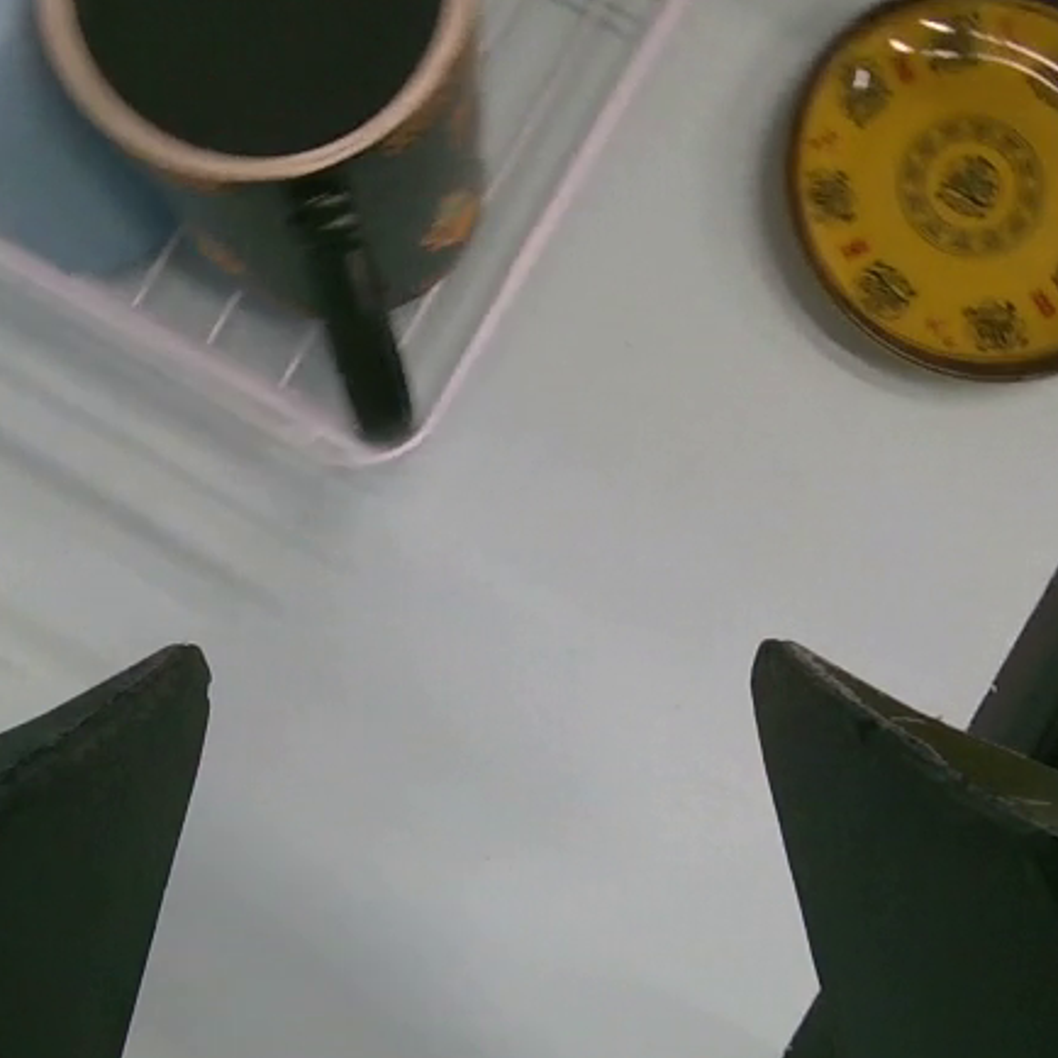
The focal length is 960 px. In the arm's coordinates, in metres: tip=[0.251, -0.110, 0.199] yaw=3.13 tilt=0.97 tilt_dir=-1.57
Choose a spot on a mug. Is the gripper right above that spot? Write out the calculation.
Mug: pixel (298, 98)
Where the gripper would land: (500, 654)
Gap right in the picture ≈ -0.041 m
Gap up in the picture ≈ 0.129 m
Picture right, in the arm's axes = (cos(yaw), sin(yaw)) = (cos(3.13), sin(3.13)) = (-1.000, 0.012)
Picture up, in the arm's axes = (-sin(yaw), cos(yaw)) = (-0.012, -1.000)
Move = gap right × picture right + gap up × picture up = -0.041 × (-1.000, 0.012) + 0.129 × (-0.012, -1.000) = (0.039, -0.129) m
Target = tip + move = (0.251, -0.110) + (0.039, -0.129) = (0.290, -0.239) m
Length of the move = √(0.039² + (-0.129)²) = 0.135 m
Lined up (within 0.02 m)? 0.135 ≥ 0.02, so no
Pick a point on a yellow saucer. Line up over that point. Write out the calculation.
Yellow saucer: pixel (998, 152)
Where the gripper would land: (500, 654)
Gap right in the picture ≈ 0.185 m
Gap up in the picture ≈ 0.180 m
Picture right, in the arm's axes = (cos(yaw), sin(yaw)) = (cos(3.13), sin(3.13)) = (-1.000, 0.012)
Picture up, in the arm's axes = (-sin(yaw), cos(yaw)) = (-0.012, -1.000)
Move = gap right × picture right + gap up × picture up = 0.185 × (-1.000, 0.012) + 0.180 × (-0.012, -1.000) = (-0.187, -0.178) m
Target = tip + move = (0.251, -0.110) + (-0.187, -0.178) = (0.064, -0.288) m
Length of the move = √((-0.187)² + (-0.178)²) = 0.258 m
Lined up before moving (within 0.02 m)? 0.258 ≥ 0.02, so no
